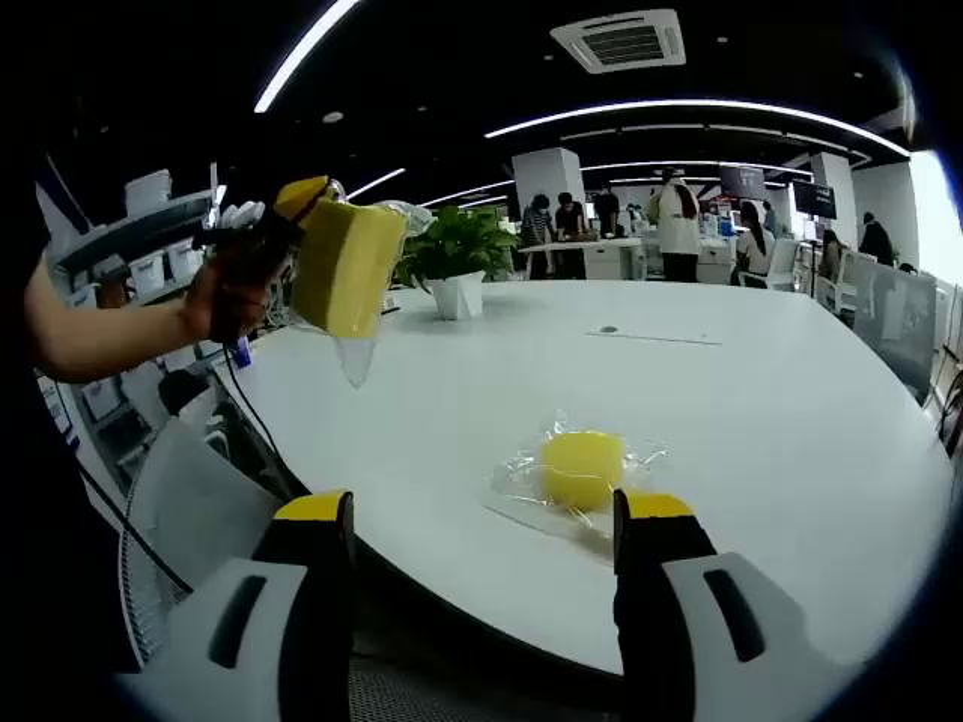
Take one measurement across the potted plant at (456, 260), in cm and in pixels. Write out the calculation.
True span ~ 29.0 cm
Edge pixels: (430, 292), (495, 216)
Span in the image = sqrt((495 - 430)**2 + (292 - 216)**2) = 100 px
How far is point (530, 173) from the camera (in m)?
5.159
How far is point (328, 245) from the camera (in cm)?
17.5
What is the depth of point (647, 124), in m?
3.478
